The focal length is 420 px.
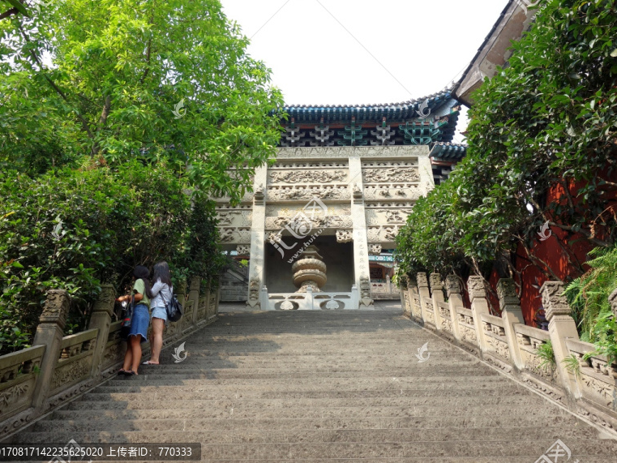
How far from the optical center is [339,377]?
5073 mm

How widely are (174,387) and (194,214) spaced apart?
15.8 feet

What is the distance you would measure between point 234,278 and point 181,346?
899cm

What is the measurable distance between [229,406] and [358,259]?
10.2 meters

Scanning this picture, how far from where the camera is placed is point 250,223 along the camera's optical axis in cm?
1475

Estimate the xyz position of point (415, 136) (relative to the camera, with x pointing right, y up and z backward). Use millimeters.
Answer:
(4292, 3809, -16781)

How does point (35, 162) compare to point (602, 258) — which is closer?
point (602, 258)

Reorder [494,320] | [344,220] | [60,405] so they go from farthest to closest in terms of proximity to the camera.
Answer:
[344,220]
[494,320]
[60,405]

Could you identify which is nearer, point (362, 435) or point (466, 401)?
point (362, 435)

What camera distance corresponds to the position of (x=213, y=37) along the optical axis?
7.99 metres

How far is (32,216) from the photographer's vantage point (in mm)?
4610

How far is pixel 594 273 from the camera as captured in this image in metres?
4.32

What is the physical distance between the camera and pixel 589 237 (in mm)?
4451

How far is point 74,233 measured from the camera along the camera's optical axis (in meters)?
4.72

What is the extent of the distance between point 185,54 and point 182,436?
6.41 meters

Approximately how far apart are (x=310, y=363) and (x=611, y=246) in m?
3.80

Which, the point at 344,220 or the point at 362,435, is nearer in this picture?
the point at 362,435

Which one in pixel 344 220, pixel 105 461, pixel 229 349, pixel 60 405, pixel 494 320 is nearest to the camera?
pixel 105 461

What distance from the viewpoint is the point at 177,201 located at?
6.78 meters

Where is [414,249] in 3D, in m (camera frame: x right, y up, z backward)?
(2.38, -0.40, -9.38)

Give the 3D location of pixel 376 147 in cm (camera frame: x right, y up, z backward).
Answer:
(262, 321, -1606)

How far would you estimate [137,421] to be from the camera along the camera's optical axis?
3.67 m

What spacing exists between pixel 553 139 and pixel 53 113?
7.30 meters
